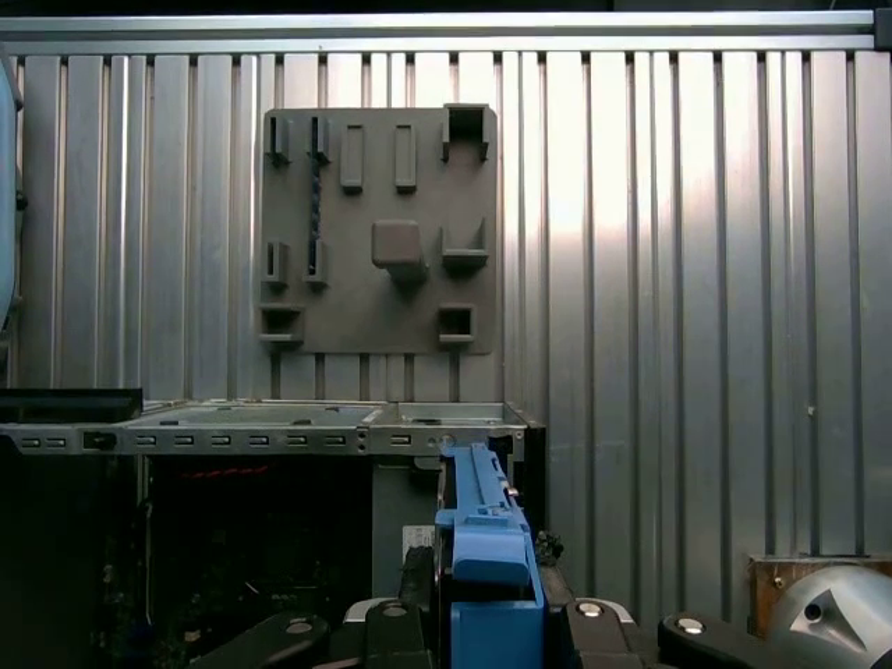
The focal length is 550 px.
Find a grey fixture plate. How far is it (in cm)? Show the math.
Position in the image: (382, 154)
Edge pixels: (377, 109), (377, 351)
Apparent span = 351 - 109 = 242 px
Real span ≈ 21.3 cm
Distance = focal length * real span / apparent span = 550 * 21.3 / 242 = 48.4 cm
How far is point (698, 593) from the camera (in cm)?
48.1
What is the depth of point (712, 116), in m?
0.49
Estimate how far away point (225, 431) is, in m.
0.32
